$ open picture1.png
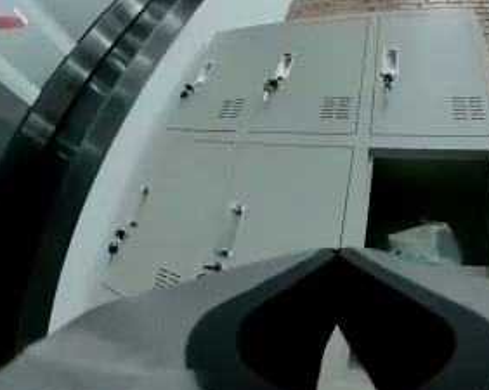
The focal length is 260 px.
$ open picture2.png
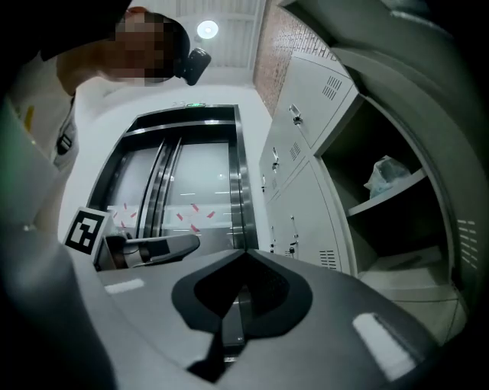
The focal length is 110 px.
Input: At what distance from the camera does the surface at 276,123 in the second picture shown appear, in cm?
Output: 60.9 cm.
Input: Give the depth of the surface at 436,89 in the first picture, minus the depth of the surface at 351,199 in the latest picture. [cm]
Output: 7.1 cm.
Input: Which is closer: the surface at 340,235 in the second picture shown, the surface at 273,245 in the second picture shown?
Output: The surface at 340,235 in the second picture shown.
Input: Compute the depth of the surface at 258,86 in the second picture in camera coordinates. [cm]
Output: 198.2 cm.
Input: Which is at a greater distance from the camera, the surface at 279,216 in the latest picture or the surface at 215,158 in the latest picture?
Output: The surface at 215,158 in the latest picture.
